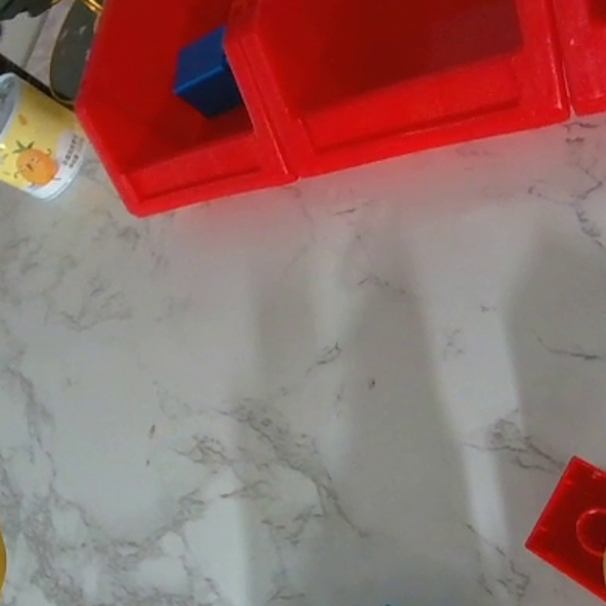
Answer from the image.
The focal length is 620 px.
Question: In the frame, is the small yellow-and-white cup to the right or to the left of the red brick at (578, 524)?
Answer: left

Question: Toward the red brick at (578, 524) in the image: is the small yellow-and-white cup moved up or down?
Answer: down

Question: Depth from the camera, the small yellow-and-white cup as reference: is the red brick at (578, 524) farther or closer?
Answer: closer

